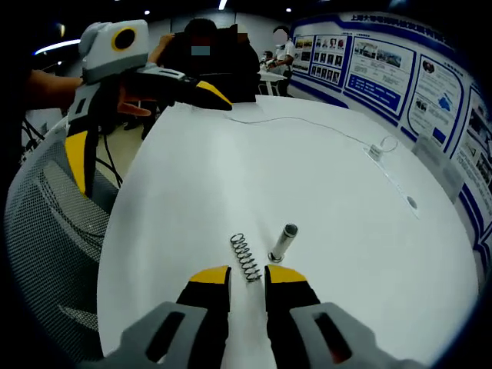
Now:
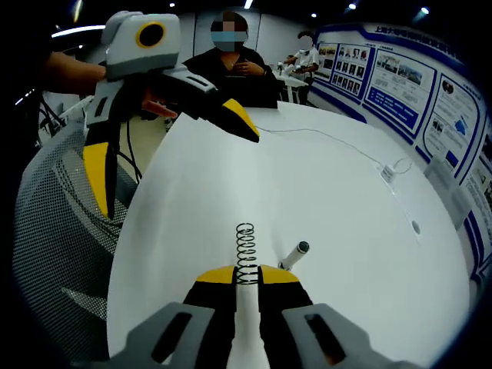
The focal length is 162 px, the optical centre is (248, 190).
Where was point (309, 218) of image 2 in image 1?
[299, 201]
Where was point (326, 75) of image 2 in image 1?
[304, 67]
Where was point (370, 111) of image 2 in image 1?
[351, 97]
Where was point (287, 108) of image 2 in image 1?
[266, 100]
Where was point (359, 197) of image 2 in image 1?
[348, 177]
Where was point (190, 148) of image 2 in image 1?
[171, 145]
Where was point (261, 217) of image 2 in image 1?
[248, 205]
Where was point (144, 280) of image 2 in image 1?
[133, 282]
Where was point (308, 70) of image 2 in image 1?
[283, 62]
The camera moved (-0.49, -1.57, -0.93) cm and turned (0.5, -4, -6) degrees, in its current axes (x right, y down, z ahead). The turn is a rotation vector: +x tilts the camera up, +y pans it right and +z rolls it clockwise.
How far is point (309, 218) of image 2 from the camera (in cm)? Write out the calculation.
In image 1: (299, 201)
Lens distortion: small
Corrected for the turn = (299, 201) rotated by (-0.5, 4, 6) degrees = (310, 209)
Parallax in y = 209 - 218 = -9 px, too small to triangulate
Depth ~ 22.6 cm
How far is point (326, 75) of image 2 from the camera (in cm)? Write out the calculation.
In image 1: (304, 67)
Lens distortion: too large to triangulate
Depth ~ 276.5 cm
